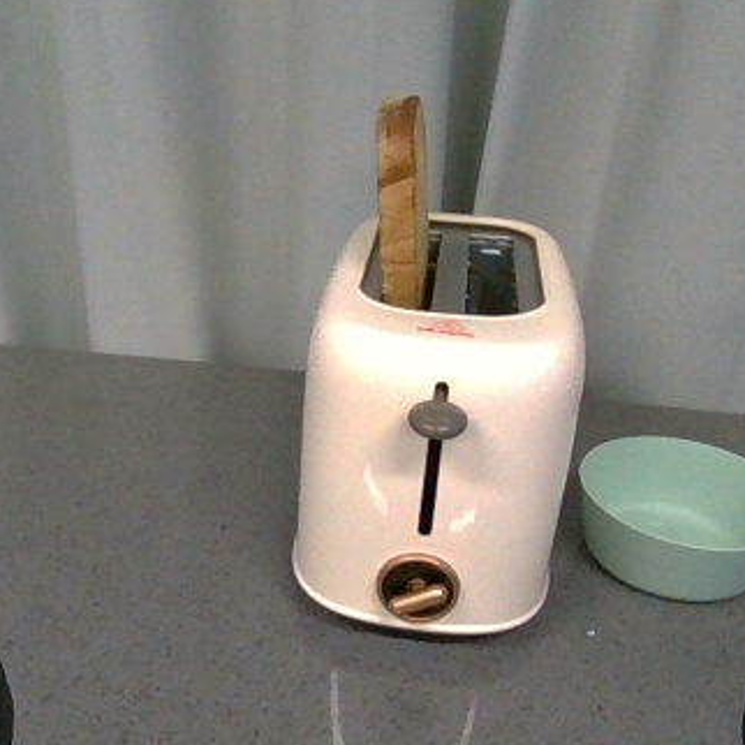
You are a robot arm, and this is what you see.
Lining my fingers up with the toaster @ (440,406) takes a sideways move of 53 millimeters to the right.
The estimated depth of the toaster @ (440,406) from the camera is 374 millimeters.
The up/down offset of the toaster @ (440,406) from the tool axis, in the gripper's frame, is 85 millimeters down.
